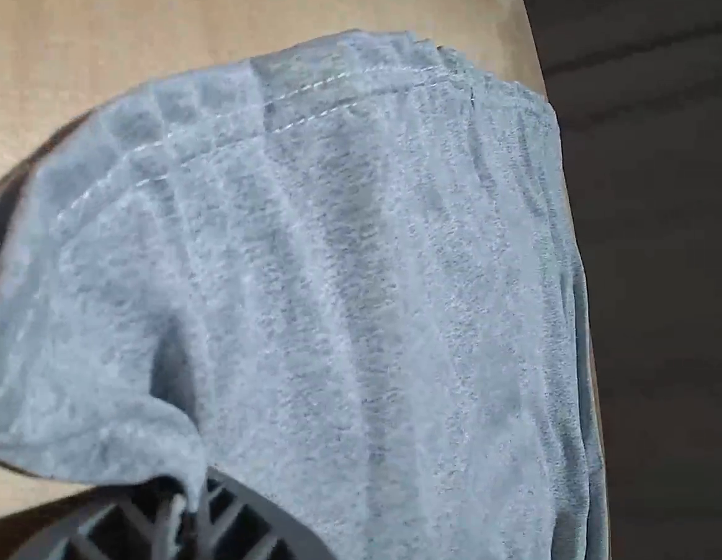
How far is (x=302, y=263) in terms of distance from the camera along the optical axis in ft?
0.473

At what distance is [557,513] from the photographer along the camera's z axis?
1.174 ft

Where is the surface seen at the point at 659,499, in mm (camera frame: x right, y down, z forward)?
(517, 364, 1077)

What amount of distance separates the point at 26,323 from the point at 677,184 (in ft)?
3.493

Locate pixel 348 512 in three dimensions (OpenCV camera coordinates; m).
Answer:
(-0.001, 0.058, 0.153)

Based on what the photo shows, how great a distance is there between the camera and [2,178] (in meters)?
0.086

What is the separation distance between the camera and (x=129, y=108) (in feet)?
0.344

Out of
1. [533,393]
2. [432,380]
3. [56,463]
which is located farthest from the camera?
[533,393]

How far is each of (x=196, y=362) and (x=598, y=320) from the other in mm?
1053

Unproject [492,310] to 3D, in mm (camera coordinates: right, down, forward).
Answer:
(58, 13, 281)

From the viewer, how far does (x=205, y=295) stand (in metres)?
0.120

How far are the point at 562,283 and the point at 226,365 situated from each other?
0.340m

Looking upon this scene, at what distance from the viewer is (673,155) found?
0.985 m

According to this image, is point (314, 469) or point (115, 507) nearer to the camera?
point (115, 507)

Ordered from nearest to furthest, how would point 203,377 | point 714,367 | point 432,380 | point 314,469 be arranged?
point 203,377, point 314,469, point 432,380, point 714,367

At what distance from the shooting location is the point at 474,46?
1.156 feet

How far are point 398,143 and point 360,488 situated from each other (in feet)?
0.354

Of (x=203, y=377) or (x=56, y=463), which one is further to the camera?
(x=203, y=377)

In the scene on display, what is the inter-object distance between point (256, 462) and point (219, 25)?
0.343 ft

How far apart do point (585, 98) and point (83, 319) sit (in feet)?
3.418

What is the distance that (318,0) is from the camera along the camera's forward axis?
19.5cm

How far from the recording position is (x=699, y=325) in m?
1.014

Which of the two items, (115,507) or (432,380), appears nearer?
(115,507)
